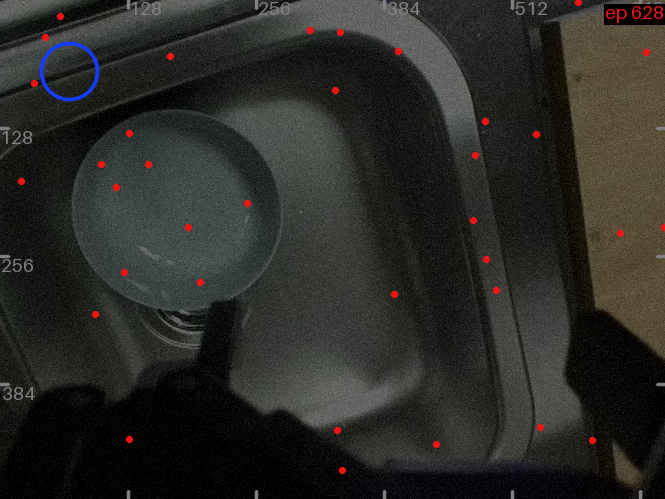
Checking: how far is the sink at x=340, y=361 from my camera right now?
Its depth is about 64.1 centimeters.

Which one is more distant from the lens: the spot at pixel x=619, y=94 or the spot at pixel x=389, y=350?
The spot at pixel x=389, y=350 is farther.

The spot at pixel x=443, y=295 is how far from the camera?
About 60.4 centimeters.

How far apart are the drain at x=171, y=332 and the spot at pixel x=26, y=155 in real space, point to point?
About 21.6 centimeters, straight-line.

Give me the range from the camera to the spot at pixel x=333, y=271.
It's 61.5 centimeters away.

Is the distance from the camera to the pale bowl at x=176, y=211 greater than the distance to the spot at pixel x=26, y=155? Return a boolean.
true

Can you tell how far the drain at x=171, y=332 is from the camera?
It's about 59.8 centimeters away.

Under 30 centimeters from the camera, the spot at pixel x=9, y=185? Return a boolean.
false

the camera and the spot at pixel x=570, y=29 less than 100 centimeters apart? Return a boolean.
true

